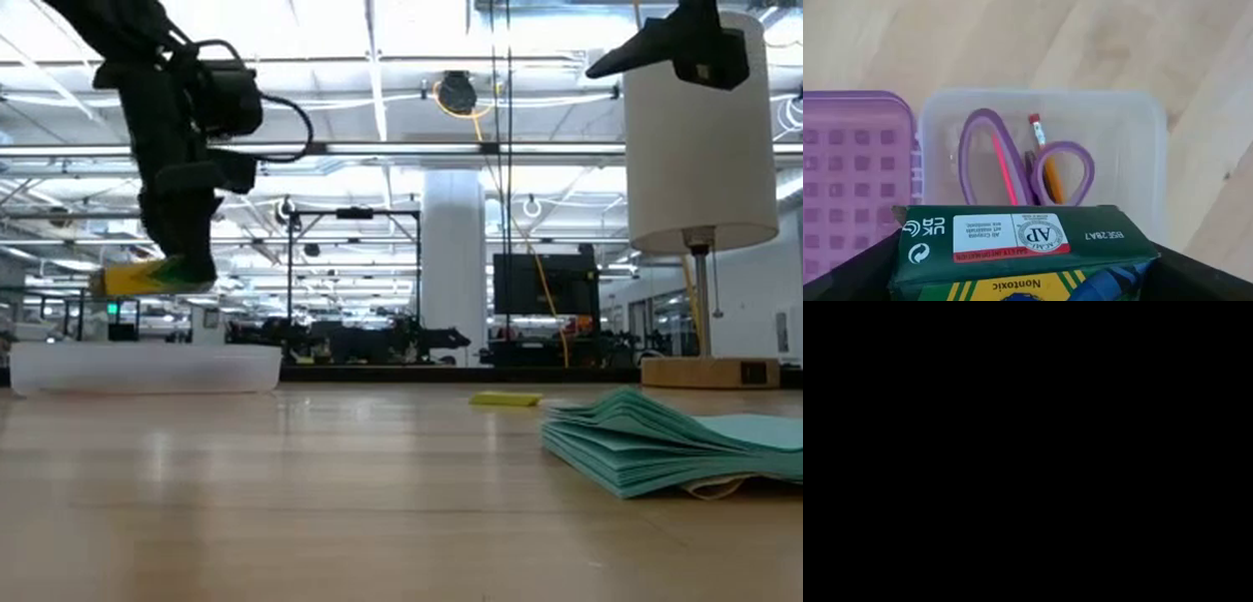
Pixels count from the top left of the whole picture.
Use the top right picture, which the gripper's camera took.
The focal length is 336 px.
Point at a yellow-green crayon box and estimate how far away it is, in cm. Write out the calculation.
Location: (1022, 277)
Edge pixels: (890, 288), (1140, 288)
Apparent span = 1140 - 890 = 250 px
Actual span ~ 6.1 cm
Depth = focal length * actual span / apparent span = 336 * 6.1 / 250 = 8.2 cm
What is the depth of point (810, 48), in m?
0.213
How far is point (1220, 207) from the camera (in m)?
0.212
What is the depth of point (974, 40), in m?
0.211
